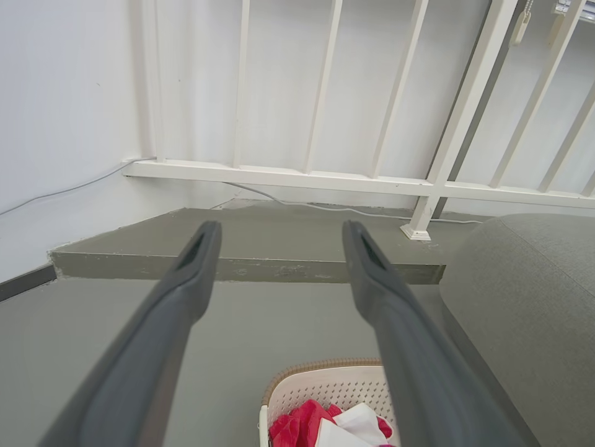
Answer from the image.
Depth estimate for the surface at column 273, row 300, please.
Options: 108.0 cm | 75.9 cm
75.9 cm
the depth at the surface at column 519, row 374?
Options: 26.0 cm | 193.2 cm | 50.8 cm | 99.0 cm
50.8 cm
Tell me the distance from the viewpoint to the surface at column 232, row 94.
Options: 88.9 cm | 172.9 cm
88.9 cm
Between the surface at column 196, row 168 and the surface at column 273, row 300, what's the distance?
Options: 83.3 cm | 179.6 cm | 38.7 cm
38.7 cm
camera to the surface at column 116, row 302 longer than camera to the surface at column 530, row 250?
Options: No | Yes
Yes
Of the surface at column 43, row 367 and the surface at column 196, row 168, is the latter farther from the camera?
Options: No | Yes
Yes
